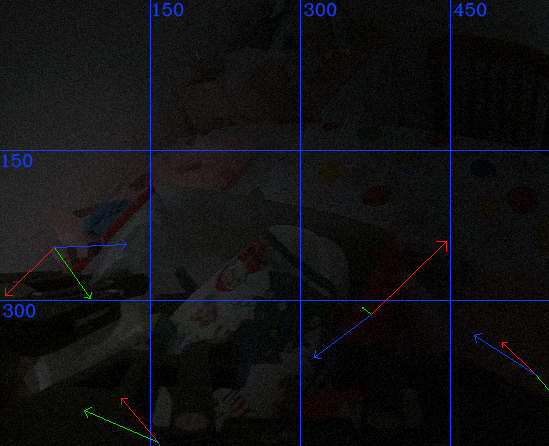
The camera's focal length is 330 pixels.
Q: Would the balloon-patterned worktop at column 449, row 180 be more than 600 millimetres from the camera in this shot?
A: no
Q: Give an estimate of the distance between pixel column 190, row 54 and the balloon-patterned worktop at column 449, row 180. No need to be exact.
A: 553 millimetres
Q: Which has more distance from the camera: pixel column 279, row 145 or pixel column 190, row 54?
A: pixel column 190, row 54
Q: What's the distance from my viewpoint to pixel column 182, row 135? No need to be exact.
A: 740 millimetres
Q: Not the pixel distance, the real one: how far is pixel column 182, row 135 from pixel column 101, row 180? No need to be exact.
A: 231 millimetres
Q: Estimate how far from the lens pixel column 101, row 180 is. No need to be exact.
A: 589 millimetres
